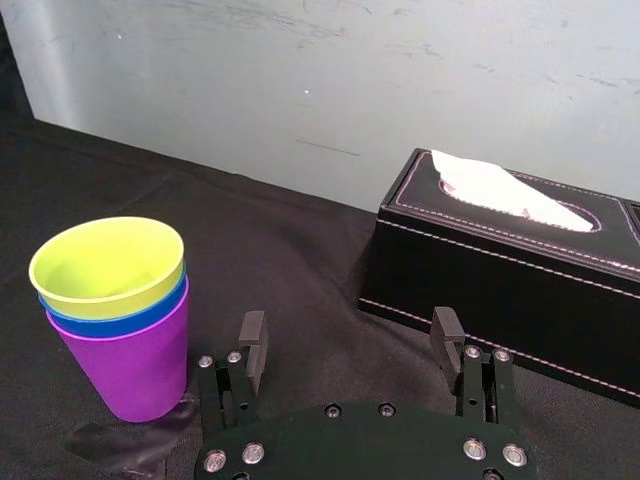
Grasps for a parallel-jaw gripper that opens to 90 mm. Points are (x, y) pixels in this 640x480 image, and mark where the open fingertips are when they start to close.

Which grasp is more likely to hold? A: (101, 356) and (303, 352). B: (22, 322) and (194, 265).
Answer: B

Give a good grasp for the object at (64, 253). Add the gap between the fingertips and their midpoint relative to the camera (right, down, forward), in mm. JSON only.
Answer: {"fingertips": [[20, 330], [208, 279]], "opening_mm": 84, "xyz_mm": [-98, 27, 192]}

